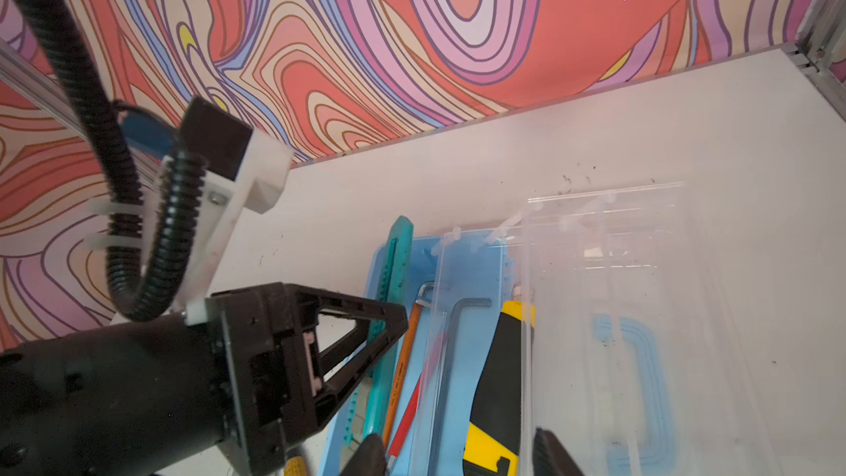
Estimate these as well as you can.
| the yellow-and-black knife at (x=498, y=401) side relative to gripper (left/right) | right |
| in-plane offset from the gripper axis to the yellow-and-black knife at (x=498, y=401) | right by 36 mm; down by 111 mm |
